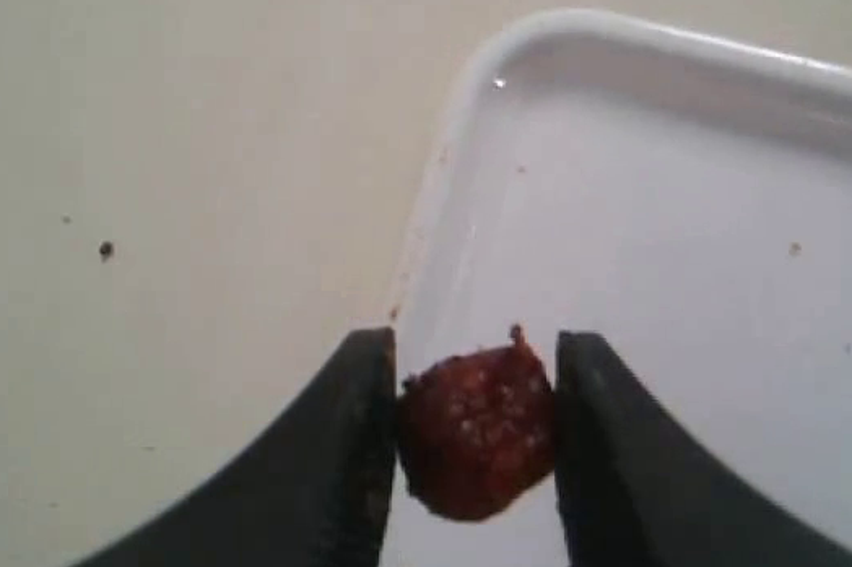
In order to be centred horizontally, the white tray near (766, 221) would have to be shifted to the left.
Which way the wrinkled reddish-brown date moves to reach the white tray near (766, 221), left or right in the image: right.
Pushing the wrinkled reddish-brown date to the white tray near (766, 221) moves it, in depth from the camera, farther
